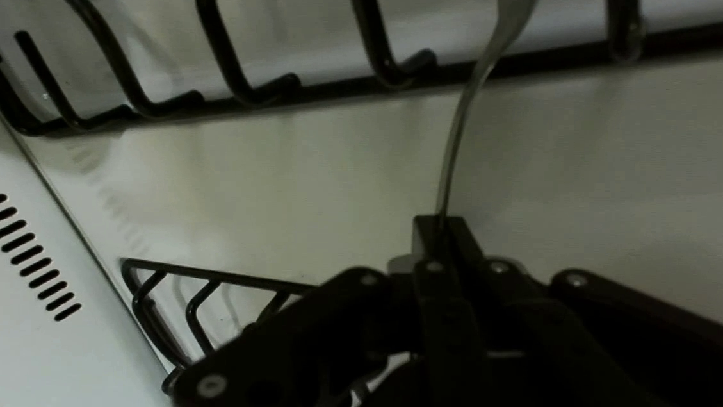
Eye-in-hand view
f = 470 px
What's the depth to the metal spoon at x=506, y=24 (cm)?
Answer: 13.6 cm
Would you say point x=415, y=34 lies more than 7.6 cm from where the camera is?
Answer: yes
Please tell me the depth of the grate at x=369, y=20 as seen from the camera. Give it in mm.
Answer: 124 mm
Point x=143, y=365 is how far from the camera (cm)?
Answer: 40.2 cm
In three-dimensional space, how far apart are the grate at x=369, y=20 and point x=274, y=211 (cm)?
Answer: 12.5 cm
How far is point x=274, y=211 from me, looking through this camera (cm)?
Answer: 22.8 cm
